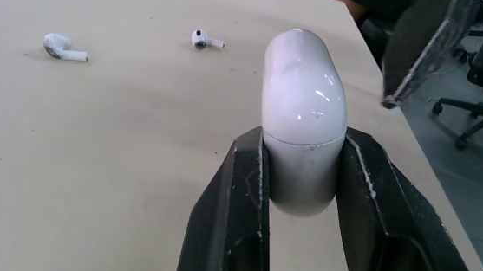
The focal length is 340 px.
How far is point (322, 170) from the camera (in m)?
0.078
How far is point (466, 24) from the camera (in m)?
0.101
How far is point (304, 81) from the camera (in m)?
0.078
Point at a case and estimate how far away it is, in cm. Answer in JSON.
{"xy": [303, 125], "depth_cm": 7.4}
